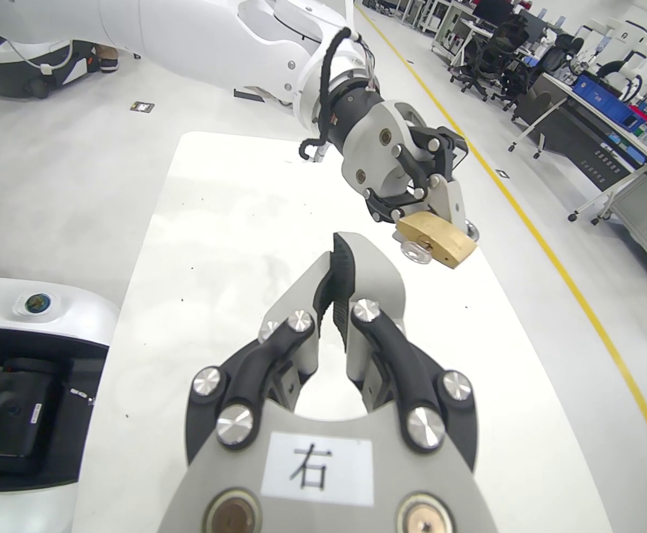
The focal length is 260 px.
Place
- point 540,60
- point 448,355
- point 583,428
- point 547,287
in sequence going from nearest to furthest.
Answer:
point 448,355 → point 583,428 → point 547,287 → point 540,60

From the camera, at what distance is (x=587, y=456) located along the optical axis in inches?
41.70

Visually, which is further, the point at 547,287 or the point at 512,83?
the point at 512,83

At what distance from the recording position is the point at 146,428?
0.259 m

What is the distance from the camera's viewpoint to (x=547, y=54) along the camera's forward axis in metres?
2.929

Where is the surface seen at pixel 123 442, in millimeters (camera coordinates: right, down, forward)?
(-201, 179, 249)

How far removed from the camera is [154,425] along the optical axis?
262 mm

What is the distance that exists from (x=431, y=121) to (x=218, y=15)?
3.174 m

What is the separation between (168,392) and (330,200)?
0.392 metres

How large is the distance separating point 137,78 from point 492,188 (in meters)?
3.095

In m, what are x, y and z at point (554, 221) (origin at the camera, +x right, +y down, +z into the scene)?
(1.972, -0.379, 2.076)

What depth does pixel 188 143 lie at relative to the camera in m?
0.511

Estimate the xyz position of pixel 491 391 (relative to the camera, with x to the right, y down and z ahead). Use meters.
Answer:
(0.231, 0.171, 0.349)

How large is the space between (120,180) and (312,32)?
1482 millimetres

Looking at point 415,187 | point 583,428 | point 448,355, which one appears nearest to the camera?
point 415,187

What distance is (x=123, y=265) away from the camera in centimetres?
101.4

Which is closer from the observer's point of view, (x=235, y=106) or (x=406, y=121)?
(x=406, y=121)

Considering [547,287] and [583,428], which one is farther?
[547,287]

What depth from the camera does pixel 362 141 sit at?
0.647 feet

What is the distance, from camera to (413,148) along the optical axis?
17.1 centimetres

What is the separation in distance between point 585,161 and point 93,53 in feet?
13.302

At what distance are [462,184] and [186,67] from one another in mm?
2323

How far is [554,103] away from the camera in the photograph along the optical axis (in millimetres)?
2750
